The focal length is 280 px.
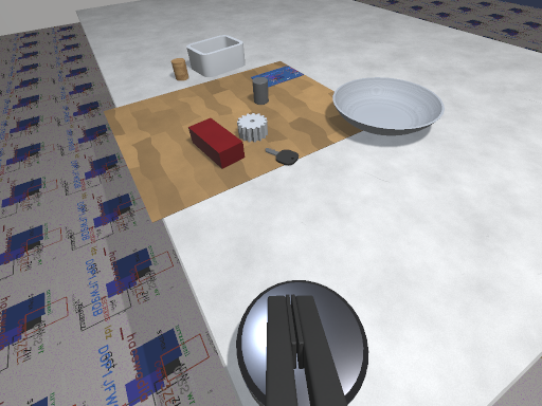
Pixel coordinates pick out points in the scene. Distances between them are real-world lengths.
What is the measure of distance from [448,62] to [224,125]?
1.493ft

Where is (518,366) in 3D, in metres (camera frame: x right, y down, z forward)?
(0.172, 0.114, 0.198)

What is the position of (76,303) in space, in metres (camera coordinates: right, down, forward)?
(-0.708, 0.368, 1.038)

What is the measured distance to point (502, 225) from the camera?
280mm

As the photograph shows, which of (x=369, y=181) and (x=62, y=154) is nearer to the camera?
(x=369, y=181)

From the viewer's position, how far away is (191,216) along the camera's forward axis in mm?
303

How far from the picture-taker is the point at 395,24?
716 mm

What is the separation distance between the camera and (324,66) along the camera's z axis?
558 mm

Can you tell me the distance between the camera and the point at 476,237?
0.892 feet

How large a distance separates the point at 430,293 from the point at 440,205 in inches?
4.26

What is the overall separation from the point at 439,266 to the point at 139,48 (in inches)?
29.40

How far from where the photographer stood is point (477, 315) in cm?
22.2

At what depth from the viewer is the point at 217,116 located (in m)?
0.44

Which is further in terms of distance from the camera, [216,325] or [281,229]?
[281,229]

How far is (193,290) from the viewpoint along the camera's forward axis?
246mm

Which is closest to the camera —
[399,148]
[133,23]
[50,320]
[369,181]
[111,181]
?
[369,181]

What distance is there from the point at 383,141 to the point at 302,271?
0.23 m
